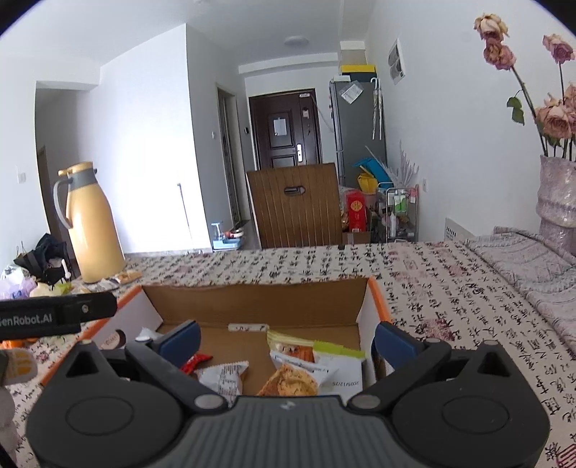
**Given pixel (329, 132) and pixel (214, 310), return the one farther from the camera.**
pixel (329, 132)

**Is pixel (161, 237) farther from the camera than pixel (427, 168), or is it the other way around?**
pixel (161, 237)

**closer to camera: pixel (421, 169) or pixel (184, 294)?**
pixel (184, 294)

